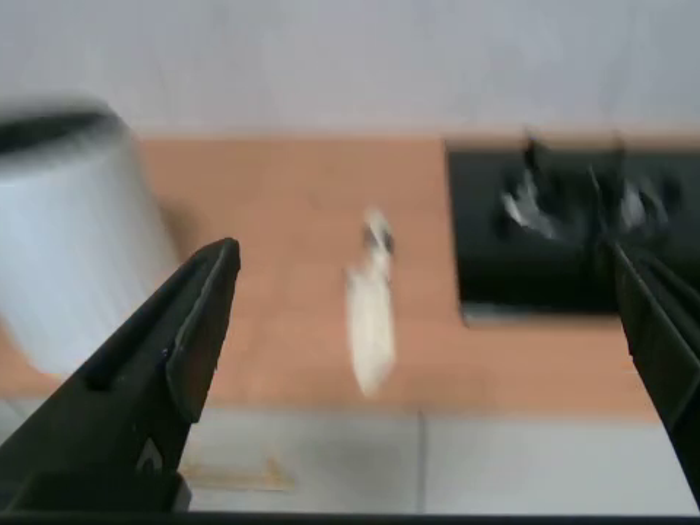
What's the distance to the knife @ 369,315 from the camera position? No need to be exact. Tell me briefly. From where the picture was taken, the knife @ 369,315 is about 48 cm away.
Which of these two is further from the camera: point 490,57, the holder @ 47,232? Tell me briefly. Of point 490,57 and the holder @ 47,232, the more remote from the camera is point 490,57.
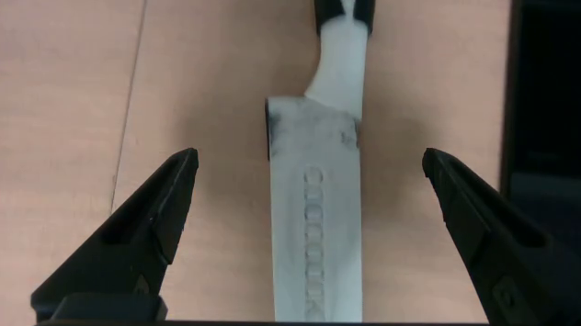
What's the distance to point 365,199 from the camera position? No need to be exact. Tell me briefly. From where the picture was taken, point 365,199 is about 17 cm away.
